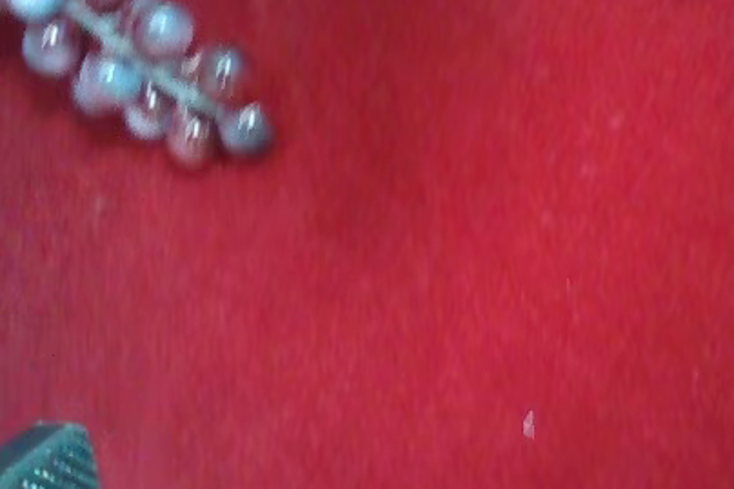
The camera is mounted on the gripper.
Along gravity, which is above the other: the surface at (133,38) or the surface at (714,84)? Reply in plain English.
The surface at (133,38) is higher.
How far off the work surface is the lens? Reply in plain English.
The camera is at 14.0 inches.
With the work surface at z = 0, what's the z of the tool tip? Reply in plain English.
I'd estimate 9.3 inches.
